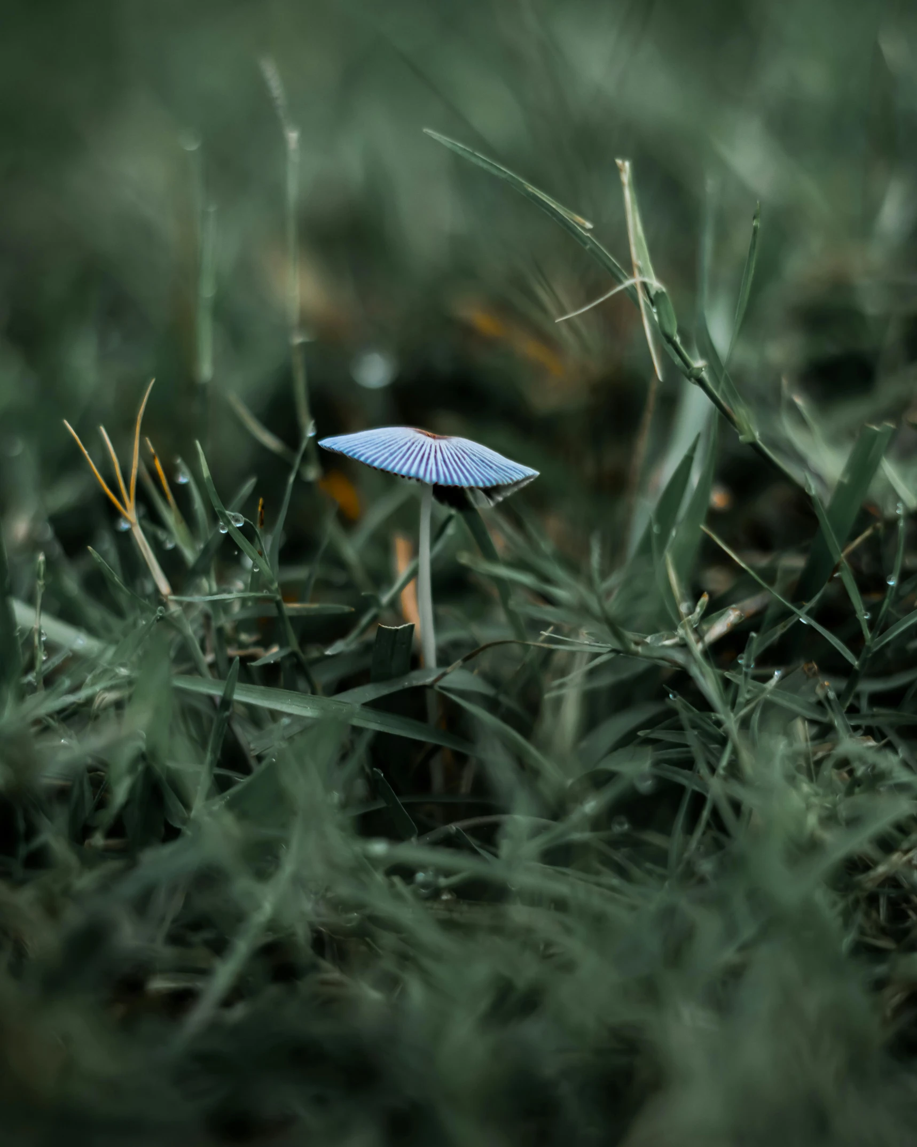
distance from the thin grass stalk at pixel (38, 623) to the green grass blade at pixel (326, 709) is roughly 3.1 centimetres
The distance from the camera to the mushroom at pixel (438, 480) is 10.9 centimetres.
distance from the dry yellow grass blade at pixel (131, 497) to the mushroom at pixel (438, 480) is roughly 3.9 centimetres
Pixel (854, 782) lies at roughly 10.8 centimetres from the camera.
